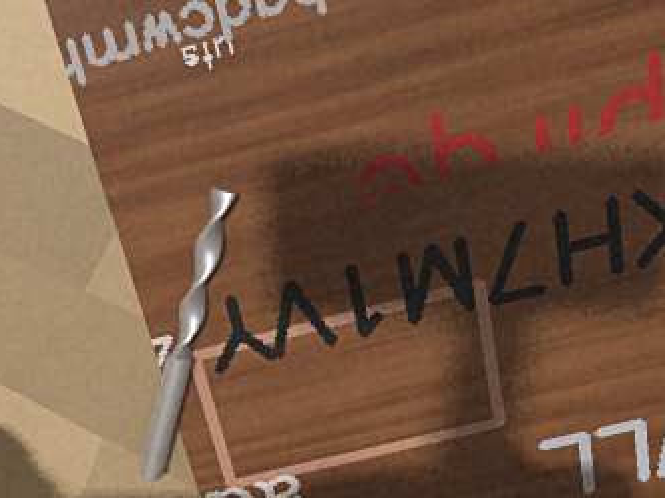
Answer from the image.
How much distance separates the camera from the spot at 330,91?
About 165 mm
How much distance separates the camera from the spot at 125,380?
About 177 mm
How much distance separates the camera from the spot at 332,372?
About 185 mm
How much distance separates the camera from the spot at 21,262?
About 163 mm
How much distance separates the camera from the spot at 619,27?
About 173 mm
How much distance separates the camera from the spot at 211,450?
About 186 mm
